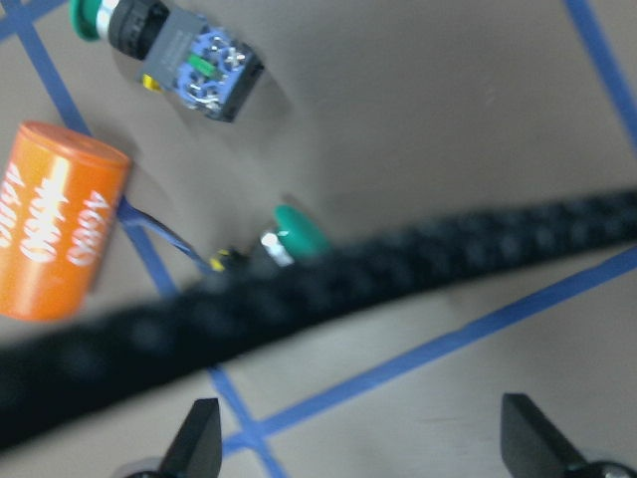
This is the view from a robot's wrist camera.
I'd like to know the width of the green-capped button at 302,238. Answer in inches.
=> 0.7 in.
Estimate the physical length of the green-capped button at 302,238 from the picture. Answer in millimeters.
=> 27 mm.
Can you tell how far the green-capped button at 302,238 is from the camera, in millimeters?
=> 207 mm.
